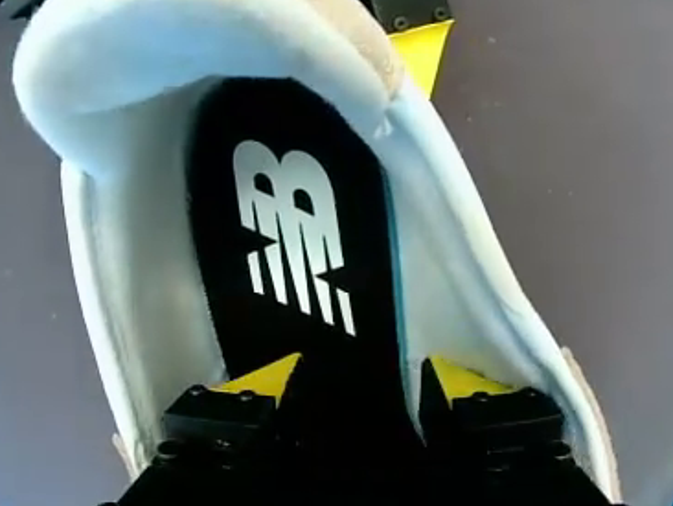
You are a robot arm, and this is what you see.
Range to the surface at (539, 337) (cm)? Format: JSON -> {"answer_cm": 7.8}
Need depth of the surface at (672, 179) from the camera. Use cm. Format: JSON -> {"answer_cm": 14.1}
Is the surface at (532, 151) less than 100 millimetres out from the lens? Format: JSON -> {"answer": false}
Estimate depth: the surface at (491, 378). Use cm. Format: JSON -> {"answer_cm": 9.1}
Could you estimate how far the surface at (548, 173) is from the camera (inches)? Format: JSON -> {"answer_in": 5.6}
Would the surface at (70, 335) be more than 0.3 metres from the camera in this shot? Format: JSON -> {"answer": false}
